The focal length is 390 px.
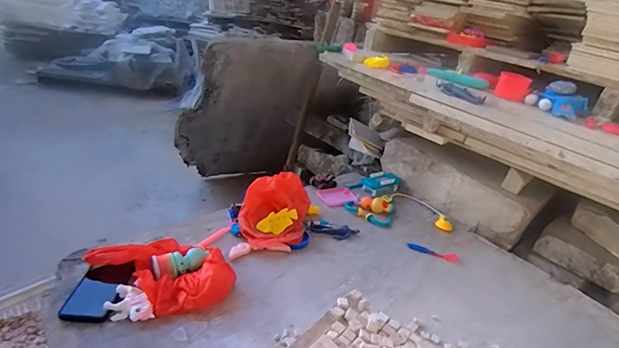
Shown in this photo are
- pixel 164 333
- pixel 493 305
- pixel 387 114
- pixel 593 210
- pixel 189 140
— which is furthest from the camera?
pixel 189 140

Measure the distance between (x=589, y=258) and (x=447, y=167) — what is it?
430mm

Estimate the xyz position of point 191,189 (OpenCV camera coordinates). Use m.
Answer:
(-0.596, 0.079, 1.993)

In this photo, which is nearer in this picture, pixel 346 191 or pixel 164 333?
pixel 164 333

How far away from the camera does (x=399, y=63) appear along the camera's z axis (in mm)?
1098

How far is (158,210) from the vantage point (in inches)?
75.39

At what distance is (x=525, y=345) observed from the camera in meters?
0.757

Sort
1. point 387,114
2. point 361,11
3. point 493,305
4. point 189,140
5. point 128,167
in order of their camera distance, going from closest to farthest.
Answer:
point 493,305
point 387,114
point 189,140
point 128,167
point 361,11

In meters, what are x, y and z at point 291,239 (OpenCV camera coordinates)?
(-0.045, 0.161, 0.966)

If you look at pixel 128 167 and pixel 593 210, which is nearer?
pixel 593 210

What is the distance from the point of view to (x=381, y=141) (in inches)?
59.17

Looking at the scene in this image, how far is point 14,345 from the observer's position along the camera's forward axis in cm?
99.3

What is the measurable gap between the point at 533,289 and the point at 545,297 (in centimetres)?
2.9

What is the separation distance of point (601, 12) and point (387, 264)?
28.14 inches

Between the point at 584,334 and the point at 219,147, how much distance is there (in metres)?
1.529

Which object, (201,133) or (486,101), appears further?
(201,133)

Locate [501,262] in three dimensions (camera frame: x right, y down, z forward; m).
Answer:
(0.489, 0.225, 1.001)

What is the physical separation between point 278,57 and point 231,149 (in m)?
0.685

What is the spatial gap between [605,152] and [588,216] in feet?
1.599

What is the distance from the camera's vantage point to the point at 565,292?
94.5 centimetres

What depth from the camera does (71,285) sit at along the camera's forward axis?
73.8 centimetres

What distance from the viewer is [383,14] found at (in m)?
1.218

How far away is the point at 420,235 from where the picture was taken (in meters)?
1.082
